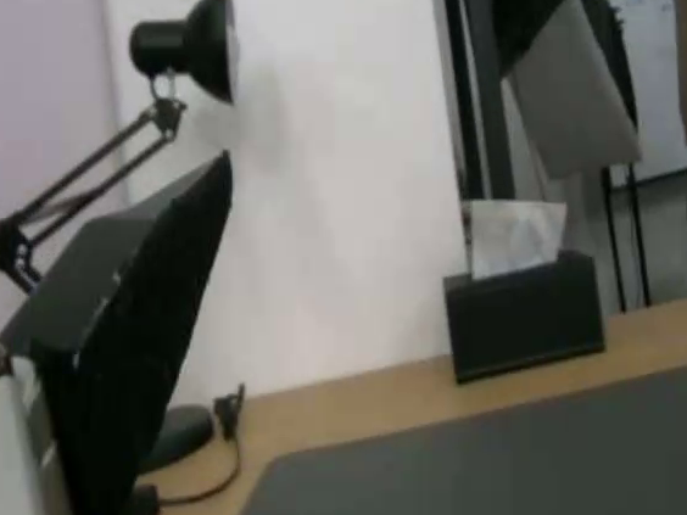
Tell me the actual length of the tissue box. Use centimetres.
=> 19.2 centimeters.
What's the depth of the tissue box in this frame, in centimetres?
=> 75.2 centimeters.
